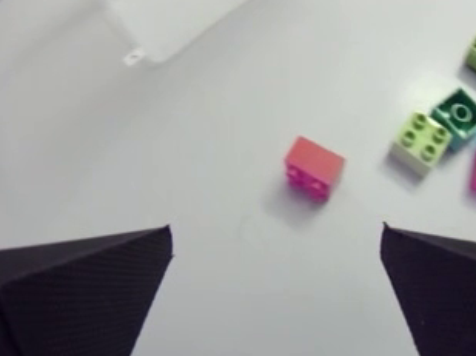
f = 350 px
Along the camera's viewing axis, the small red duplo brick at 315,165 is 8.0 in out.
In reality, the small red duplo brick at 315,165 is 1.2 in wide.
